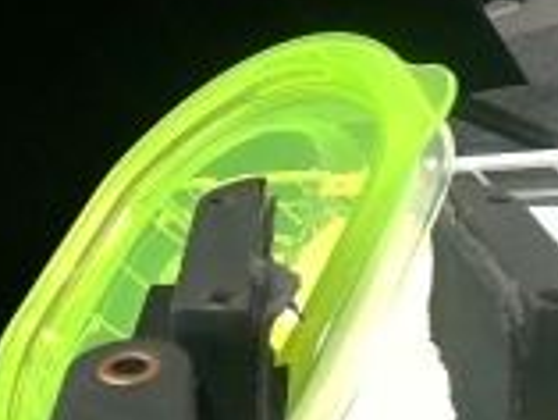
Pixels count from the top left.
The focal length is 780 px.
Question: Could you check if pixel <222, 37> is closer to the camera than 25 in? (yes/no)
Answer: No.

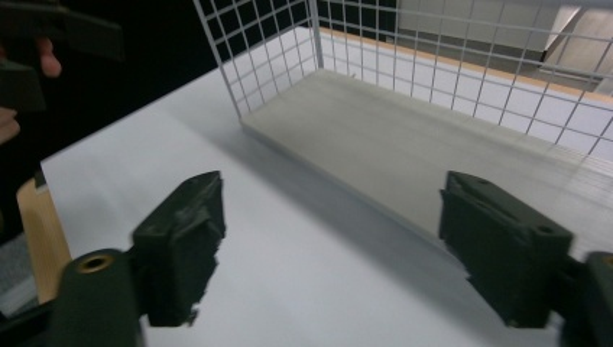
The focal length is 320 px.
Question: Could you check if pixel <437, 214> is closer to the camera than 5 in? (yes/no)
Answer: No.

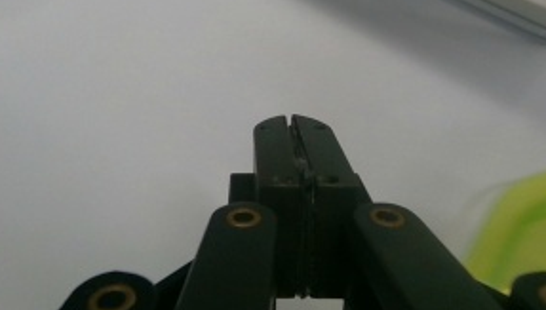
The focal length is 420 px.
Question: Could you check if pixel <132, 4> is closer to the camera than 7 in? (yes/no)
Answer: No.

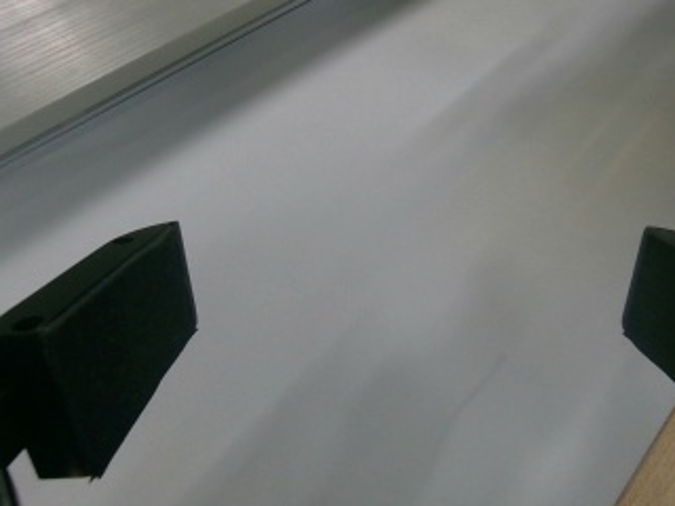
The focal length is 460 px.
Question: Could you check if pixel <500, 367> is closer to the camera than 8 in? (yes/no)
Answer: Yes.

